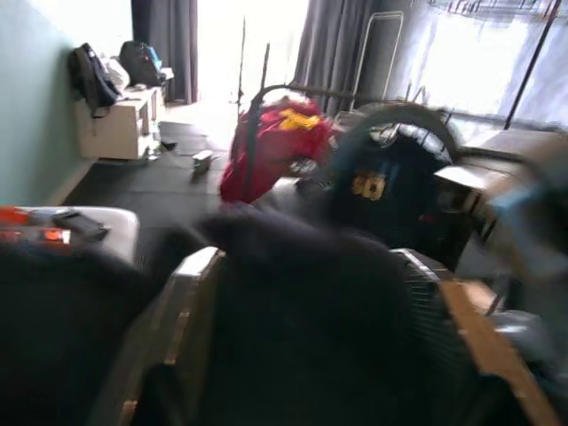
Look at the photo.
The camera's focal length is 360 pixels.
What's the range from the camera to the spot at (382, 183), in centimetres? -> 105.1
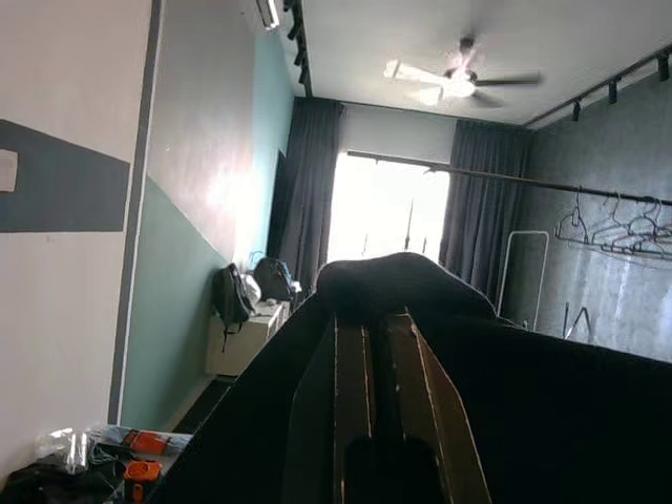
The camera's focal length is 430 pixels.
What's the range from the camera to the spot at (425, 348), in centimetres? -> 7.9
